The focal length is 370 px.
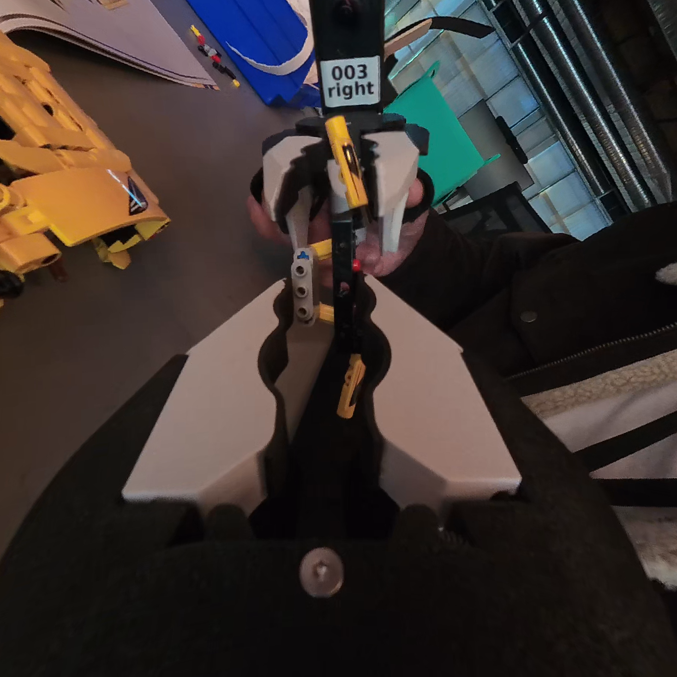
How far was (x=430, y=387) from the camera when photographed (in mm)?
86

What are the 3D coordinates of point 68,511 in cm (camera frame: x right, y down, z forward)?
(-4.4, 2.8, 6.1)

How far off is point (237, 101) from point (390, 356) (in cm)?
45.2

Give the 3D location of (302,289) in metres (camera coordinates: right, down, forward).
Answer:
(-0.014, -0.019, 0.140)

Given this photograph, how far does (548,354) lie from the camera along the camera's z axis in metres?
0.342

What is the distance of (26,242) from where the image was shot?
0.106m

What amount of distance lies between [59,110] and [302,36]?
41.3 cm

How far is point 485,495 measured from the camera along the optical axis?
6.6 cm

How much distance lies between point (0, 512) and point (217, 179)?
26.1cm

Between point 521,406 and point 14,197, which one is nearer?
point 521,406

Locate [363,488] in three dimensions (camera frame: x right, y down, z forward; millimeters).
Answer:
(14, 82, 212)

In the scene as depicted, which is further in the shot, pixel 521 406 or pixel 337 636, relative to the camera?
pixel 521 406

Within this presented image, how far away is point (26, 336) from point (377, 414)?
136 mm

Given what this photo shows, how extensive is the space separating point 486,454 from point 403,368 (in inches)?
1.05

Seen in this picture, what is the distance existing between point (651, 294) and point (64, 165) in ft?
1.374

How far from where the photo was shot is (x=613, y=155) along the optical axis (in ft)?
15.799

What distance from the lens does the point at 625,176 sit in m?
4.872

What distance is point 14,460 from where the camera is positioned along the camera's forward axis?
11.7cm

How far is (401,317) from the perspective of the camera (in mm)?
108

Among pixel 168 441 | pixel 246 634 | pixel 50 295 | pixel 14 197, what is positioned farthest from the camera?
pixel 50 295

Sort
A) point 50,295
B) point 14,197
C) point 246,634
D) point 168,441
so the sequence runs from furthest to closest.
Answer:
1. point 50,295
2. point 14,197
3. point 168,441
4. point 246,634

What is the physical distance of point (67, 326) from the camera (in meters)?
0.148

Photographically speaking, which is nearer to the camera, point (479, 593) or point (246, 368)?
point (479, 593)
